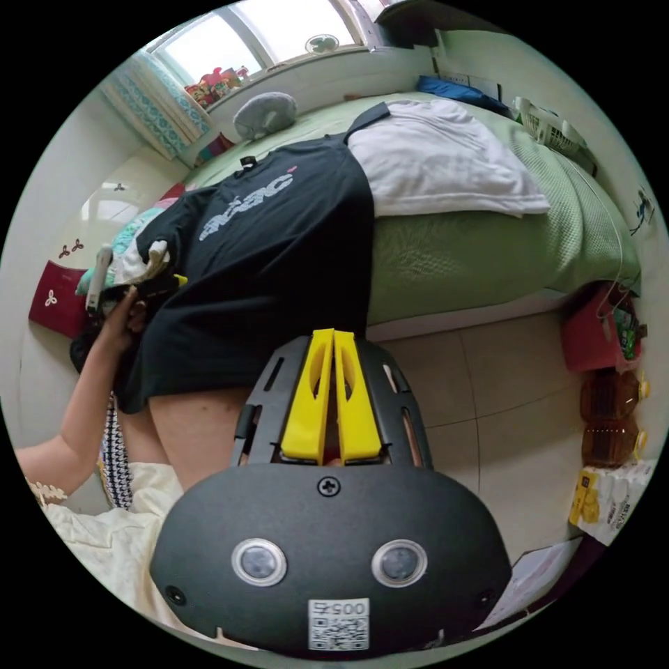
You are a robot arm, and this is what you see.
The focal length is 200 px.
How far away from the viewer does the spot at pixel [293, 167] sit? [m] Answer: 0.40
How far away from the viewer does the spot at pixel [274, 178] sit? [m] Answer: 0.41
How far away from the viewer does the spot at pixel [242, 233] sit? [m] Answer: 0.36
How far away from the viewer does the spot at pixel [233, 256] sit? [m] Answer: 0.34
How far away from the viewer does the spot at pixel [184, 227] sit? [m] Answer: 0.43
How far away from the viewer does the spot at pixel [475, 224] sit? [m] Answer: 0.21
